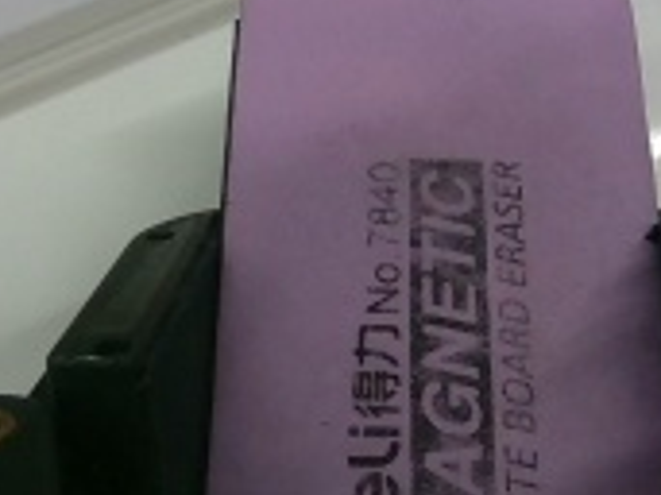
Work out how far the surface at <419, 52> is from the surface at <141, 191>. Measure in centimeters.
approx. 7 centimeters

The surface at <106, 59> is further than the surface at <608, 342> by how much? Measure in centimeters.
approx. 8 centimeters

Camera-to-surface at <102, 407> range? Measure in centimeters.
approx. 7 centimeters

